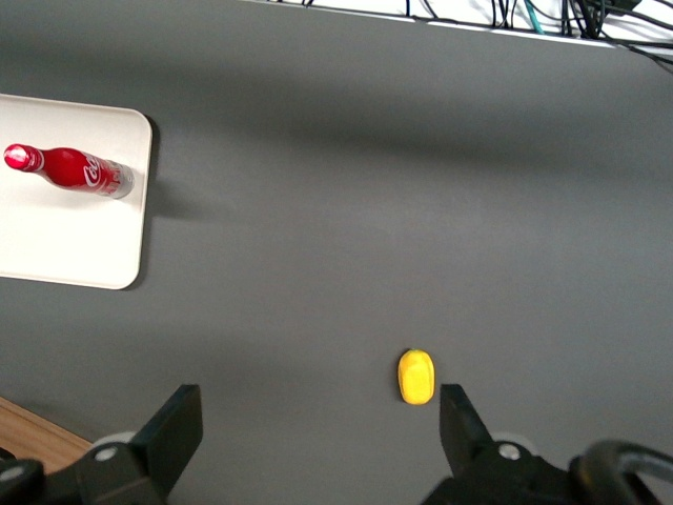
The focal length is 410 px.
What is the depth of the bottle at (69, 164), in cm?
49.2
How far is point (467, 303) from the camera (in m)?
0.618
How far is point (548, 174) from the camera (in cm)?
61.3
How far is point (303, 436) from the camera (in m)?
0.622
